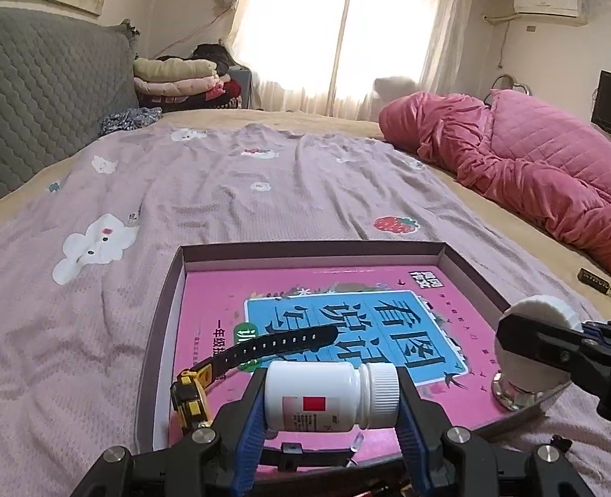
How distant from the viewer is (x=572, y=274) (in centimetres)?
44.1

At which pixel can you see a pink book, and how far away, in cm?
(351, 315), 26.8 cm

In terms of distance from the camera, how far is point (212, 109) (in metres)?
1.707

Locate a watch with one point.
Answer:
(259, 347)

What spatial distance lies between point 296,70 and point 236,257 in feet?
8.933

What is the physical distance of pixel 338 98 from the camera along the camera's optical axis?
2.668 metres

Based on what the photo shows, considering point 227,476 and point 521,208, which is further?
point 521,208

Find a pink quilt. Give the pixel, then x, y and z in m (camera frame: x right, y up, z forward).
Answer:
(540,178), at (0.598, 0.209, 0.633)

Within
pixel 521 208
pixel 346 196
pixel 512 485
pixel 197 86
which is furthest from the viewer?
pixel 197 86

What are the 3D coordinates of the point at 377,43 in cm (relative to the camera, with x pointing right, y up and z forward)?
(61.5, 197.0, 244.1)

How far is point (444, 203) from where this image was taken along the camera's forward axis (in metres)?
0.572

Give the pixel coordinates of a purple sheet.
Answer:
(56, 346)

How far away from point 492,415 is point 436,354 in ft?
0.236

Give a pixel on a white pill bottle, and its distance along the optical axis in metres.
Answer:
[331, 397], 0.094 metres

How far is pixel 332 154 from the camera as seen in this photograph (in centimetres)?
78.0

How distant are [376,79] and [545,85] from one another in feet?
5.295

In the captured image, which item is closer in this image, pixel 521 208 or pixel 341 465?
pixel 341 465

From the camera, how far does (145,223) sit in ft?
1.279

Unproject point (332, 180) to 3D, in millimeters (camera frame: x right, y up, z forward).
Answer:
(51, 133, 598)

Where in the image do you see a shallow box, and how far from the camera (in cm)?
(161, 336), 20.3 cm

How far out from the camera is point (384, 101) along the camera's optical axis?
2745mm

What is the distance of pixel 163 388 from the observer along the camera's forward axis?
0.176m

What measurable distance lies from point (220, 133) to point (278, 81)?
6.759 ft
